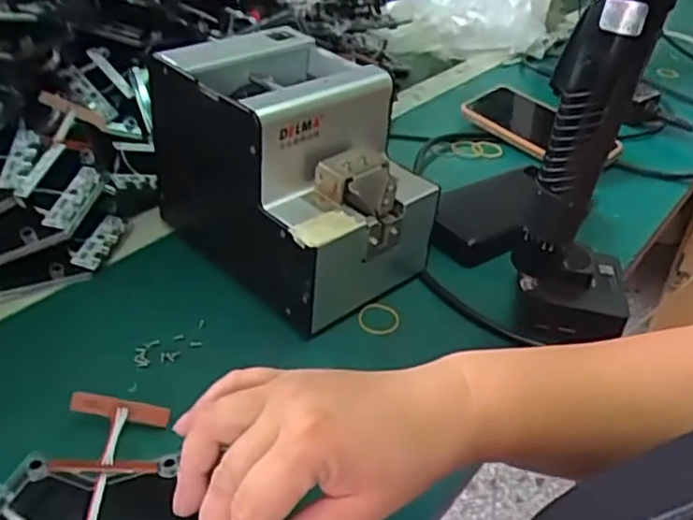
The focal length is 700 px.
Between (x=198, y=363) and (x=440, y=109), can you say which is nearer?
(x=198, y=363)

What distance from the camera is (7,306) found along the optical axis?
0.494 metres

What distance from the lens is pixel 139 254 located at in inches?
21.73

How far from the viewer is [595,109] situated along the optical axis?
39.6 centimetres

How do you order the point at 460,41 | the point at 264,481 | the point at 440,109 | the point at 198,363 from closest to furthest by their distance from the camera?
the point at 264,481
the point at 198,363
the point at 440,109
the point at 460,41

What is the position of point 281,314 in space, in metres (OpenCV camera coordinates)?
(-0.046, 0.039, 0.493)

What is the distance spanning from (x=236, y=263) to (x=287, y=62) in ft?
0.533

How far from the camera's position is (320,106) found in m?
0.464

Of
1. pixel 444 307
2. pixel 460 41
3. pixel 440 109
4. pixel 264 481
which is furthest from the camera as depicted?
pixel 460 41

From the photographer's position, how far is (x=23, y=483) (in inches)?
14.37

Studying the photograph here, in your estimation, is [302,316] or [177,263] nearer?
[302,316]

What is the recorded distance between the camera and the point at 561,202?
430mm

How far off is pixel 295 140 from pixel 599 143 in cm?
19.0

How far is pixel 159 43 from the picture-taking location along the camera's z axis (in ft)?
2.203

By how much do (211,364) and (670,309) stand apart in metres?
1.242

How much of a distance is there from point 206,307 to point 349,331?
10.4 centimetres

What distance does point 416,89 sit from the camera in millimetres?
869

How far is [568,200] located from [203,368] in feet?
0.836

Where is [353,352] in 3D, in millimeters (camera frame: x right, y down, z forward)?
(5, 65, 488)

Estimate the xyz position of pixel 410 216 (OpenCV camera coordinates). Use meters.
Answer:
(0.045, -0.031, 0.490)

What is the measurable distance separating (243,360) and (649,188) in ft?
1.519

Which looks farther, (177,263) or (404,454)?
(177,263)

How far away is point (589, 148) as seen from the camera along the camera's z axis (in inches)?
16.07
